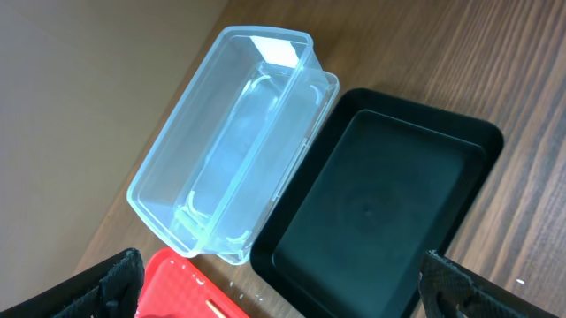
In 3D, how far are the fingertips from the black tray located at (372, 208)?
1: 10.9 in
2: 19.6 in
=> 1
